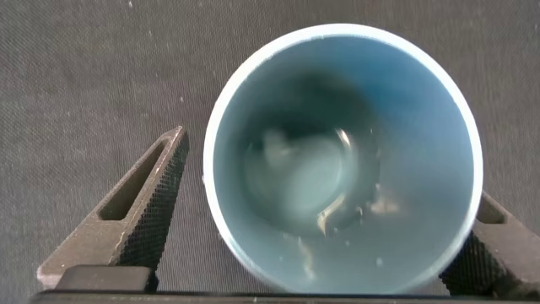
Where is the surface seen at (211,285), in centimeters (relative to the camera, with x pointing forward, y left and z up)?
(16.2, 3.2, -8.1)

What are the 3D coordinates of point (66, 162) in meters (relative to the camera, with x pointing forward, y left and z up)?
(0.166, 0.122, -0.007)

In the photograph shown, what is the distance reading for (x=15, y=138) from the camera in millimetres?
166

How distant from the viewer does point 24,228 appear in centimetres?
16.4

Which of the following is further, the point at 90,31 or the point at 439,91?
the point at 90,31

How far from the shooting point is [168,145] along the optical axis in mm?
105

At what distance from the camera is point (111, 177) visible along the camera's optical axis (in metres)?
0.165

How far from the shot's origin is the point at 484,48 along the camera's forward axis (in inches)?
6.65

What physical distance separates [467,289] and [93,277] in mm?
96

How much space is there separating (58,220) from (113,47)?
111 millimetres

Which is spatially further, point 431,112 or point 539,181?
point 539,181

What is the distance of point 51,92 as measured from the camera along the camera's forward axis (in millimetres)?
167

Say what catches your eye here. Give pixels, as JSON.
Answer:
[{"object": "teal cup", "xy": [422, 100]}]

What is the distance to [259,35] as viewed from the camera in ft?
0.554

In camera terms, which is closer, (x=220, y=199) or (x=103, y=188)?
(x=220, y=199)

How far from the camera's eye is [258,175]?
0.142 metres

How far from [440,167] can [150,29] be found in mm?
173

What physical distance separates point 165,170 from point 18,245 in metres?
0.142
